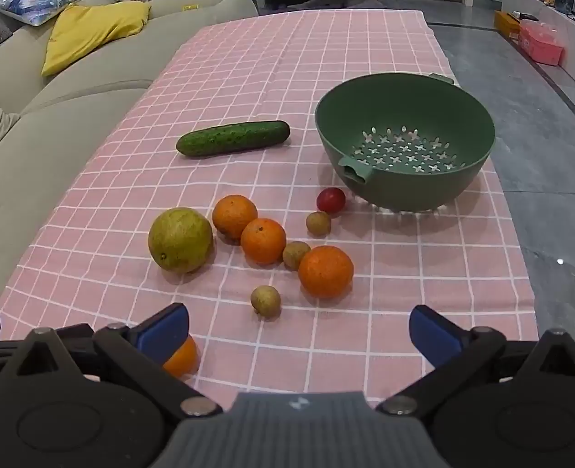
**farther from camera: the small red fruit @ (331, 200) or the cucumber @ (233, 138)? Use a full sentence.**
Given the small red fruit @ (331, 200) and the cucumber @ (233, 138), the farther one from the lens is the cucumber.

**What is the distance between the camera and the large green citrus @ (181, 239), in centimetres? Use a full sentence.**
The large green citrus @ (181, 239) appears at a camera distance of 30.5 cm.

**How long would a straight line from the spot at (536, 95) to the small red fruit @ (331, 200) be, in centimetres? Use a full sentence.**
distance from the spot at (536, 95) to the small red fruit @ (331, 200) is roughly 148.1 cm

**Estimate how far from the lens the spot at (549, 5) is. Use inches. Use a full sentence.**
Along the camera's viewing axis, the spot at (549, 5) is 50.5 in out.

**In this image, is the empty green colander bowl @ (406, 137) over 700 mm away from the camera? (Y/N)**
N

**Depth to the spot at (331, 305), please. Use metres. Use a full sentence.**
The distance from the camera to the spot at (331, 305) is 0.299 m.

